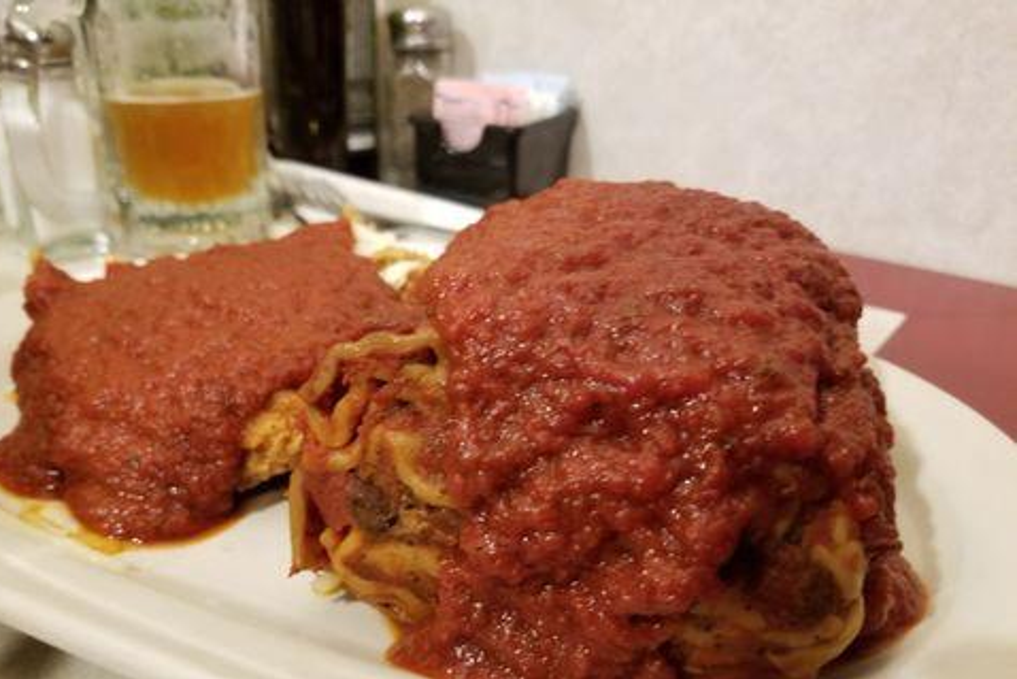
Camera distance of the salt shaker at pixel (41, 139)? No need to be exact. Roughly 30 inches.
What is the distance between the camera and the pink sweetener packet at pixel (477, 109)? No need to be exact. The pink sweetener packet at pixel (477, 109) sits about 30 inches away.
